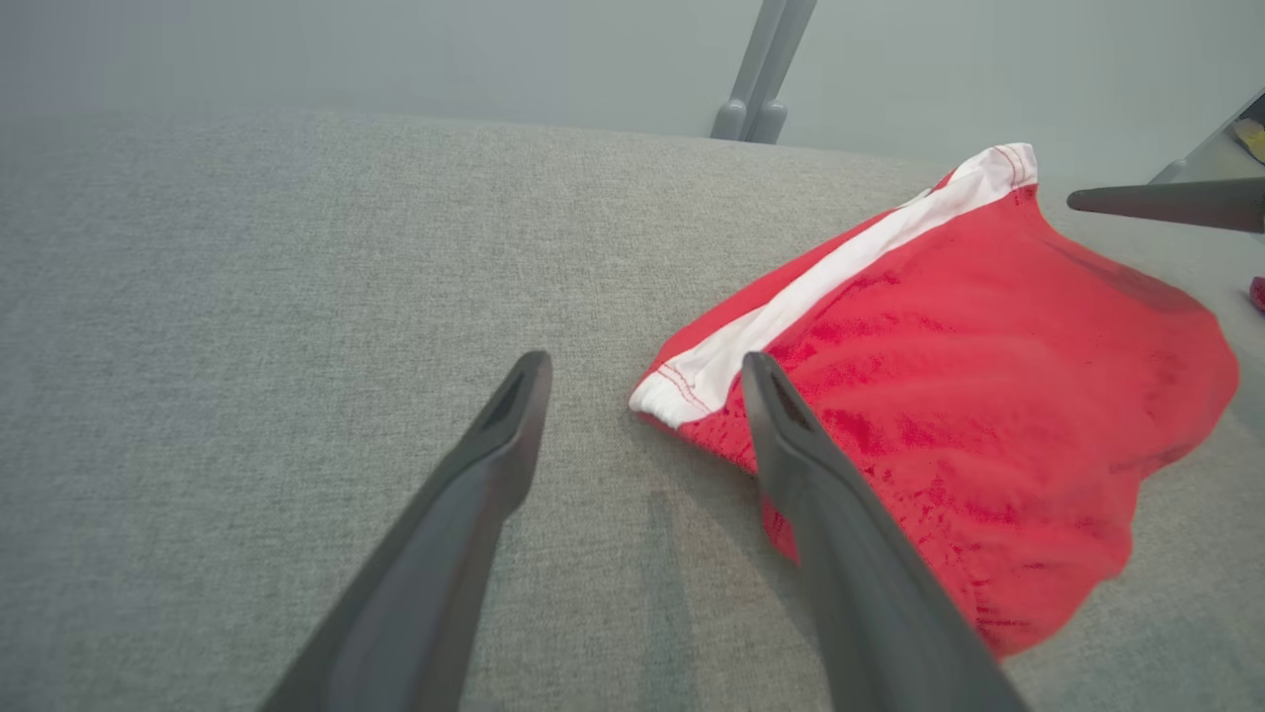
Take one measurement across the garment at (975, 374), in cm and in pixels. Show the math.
Real size ≈ 16.9 cm
Edges: (800, 257), (1139, 485)
Size in the image = √((1139 − 800)² + (485 − 257)²) = 409 px
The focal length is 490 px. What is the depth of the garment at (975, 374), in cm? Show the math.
Depth = focal length × real size / size in the image = 490 × 16.9 / 409 = 20.2 cm
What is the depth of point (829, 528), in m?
0.072
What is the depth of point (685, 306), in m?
0.199
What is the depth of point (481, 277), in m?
0.189
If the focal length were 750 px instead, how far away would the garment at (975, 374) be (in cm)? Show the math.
Depth = focal length × real size / size in the image = 750 × 16.9 / 409 = 31.0 cm
